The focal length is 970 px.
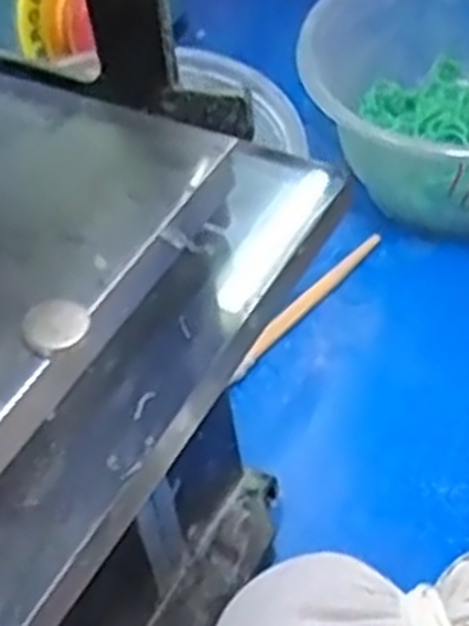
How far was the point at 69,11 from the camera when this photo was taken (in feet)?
1.349

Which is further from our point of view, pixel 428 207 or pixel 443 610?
pixel 428 207

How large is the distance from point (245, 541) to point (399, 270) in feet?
0.470

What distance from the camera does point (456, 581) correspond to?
25.1 centimetres

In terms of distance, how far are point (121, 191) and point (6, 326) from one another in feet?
0.132

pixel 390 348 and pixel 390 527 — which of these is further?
pixel 390 348

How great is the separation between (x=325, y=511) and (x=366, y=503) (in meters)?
0.014

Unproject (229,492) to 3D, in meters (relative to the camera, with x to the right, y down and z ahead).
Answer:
(-0.002, 0.057, 0.309)

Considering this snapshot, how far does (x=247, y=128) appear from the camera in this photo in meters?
0.209

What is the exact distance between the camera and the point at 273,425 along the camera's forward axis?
0.347 metres

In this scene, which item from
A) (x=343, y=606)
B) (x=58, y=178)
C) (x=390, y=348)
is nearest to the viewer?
(x=58, y=178)

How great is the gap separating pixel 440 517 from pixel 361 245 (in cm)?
12.7

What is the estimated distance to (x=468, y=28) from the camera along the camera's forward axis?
1.515 ft

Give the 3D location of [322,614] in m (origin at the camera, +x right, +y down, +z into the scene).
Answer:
(0.022, 0.078, 0.244)

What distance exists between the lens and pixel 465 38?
1.526ft

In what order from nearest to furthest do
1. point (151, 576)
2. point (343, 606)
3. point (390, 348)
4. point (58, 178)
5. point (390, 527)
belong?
point (58, 178), point (343, 606), point (151, 576), point (390, 527), point (390, 348)

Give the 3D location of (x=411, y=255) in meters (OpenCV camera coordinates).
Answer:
(0.072, -0.023, 0.396)

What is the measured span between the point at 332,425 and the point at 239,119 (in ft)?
0.527

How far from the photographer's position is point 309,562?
25.9cm

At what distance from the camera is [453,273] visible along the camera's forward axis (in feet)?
1.274

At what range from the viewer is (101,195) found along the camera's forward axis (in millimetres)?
202

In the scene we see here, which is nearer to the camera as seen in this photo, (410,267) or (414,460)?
(414,460)

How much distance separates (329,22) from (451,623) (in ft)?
0.861
